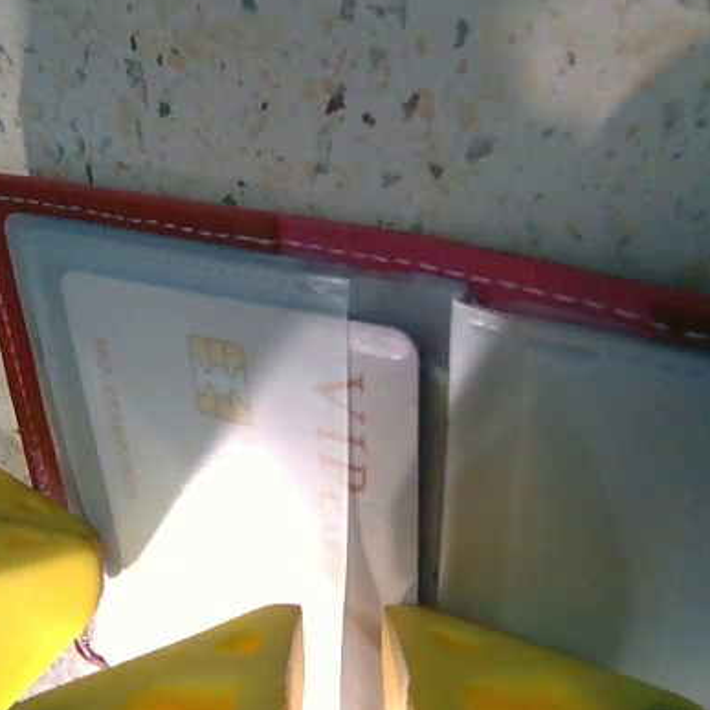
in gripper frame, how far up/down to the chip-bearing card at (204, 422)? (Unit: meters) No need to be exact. up by 0.02 meters
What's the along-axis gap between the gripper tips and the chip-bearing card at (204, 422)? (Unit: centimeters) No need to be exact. ~2 centimeters
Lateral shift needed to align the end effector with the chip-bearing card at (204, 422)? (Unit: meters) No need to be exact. left by 0.02 meters
